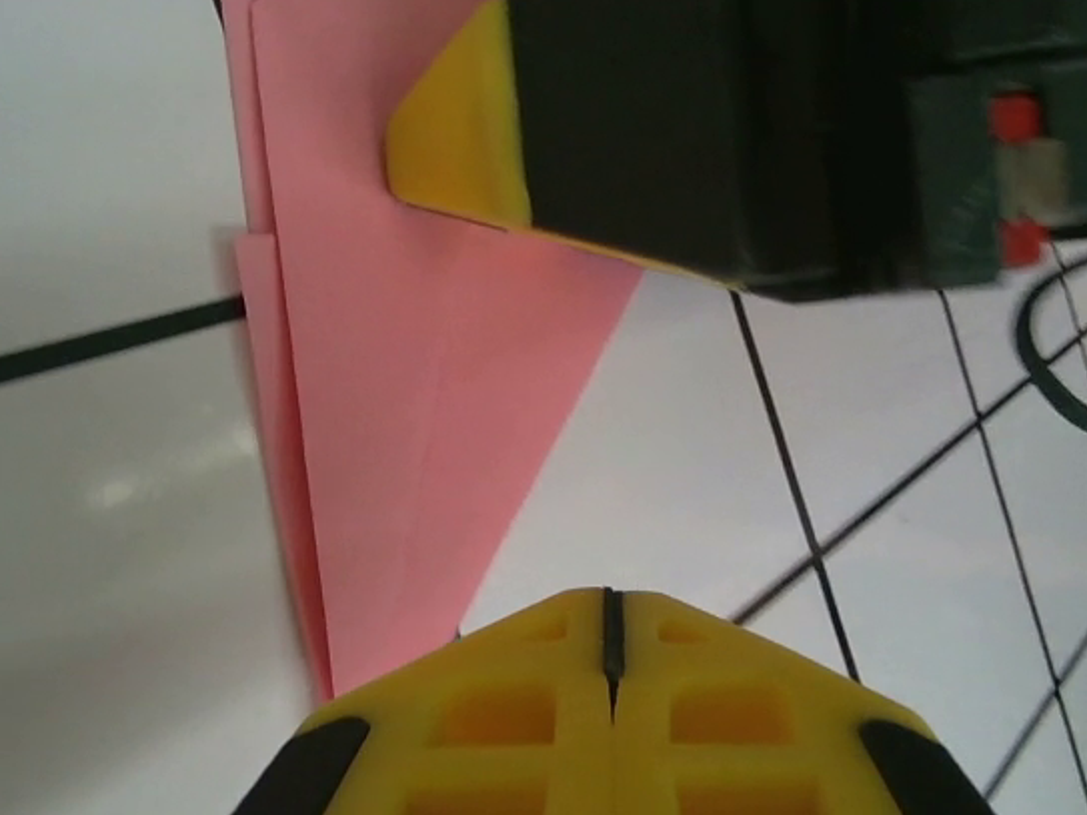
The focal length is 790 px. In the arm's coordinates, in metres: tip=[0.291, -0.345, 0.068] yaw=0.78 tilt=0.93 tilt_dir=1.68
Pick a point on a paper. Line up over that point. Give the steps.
Paper: pixel (407, 377)
Where the gripper would land: (401, 594)
Error right in the picture ≈ -0.002 m
Error up in the picture ≈ 0.038 m
Picture right, in the arm's axes = (cos(yaw), sin(yaw)) = (cos(0.78), sin(0.78)) = (0.711, 0.703)
Picture up, in the arm's axes = (-sin(yaw), cos(yaw)) = (-0.703, 0.711)
Move = error right · picture right + error up · picture up = -0.002 · (0.711, 0.703) + 0.038 · (-0.703, 0.711) = (-0.028, 0.026) m
Goal = tip + move = (0.291, -0.345) + (-0.028, 0.026) = (0.263, -0.319) m
Length of the move = √((-0.028)² + 0.026²) = 0.038 m
Lined up before moving (within 0.02 m)? 0.038 ≥ 0.02, so no
